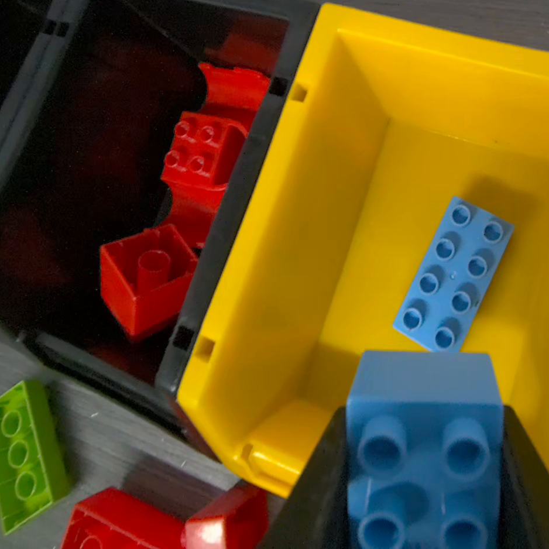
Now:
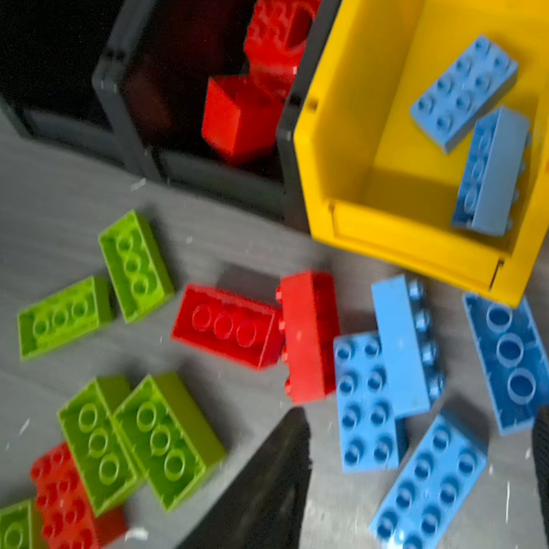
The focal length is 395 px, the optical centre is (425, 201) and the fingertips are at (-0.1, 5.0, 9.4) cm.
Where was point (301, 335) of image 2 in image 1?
out of view
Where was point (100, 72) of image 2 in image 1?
out of view
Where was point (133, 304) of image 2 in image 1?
[16, 507]
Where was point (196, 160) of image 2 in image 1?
[79, 352]
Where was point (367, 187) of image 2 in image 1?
[311, 374]
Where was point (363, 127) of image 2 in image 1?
[300, 316]
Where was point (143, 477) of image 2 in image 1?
out of view
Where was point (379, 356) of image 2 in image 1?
out of view
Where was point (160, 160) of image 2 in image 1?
[37, 345]
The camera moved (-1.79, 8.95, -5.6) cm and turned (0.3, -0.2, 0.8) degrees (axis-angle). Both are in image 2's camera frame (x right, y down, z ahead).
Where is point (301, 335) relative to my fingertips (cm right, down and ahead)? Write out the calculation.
In image 1: out of view, so can't triangulate
Depth: about 21.6 cm
Right of the camera: about -6.8 cm
Down from the camera: about 6.9 cm
Offset = (right, down, depth) - fingertips = (-6.8, 6.9, 21.6) - (-0.1, 5.0, 9.4) = (-6.7, 1.9, 12.2) cm
Is that point where the fingertips would close? no
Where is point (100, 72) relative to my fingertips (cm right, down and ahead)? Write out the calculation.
In image 1: out of view, so can't triangulate
Depth: about 21.3 cm
Right of the camera: about -17.5 cm
Down from the camera: about -6.6 cm
Offset = (right, down, depth) - fingertips = (-17.5, -6.6, 21.3) - (-0.1, 5.0, 9.4) = (-17.4, -11.6, 11.9) cm
Is that point where the fingertips would close? no
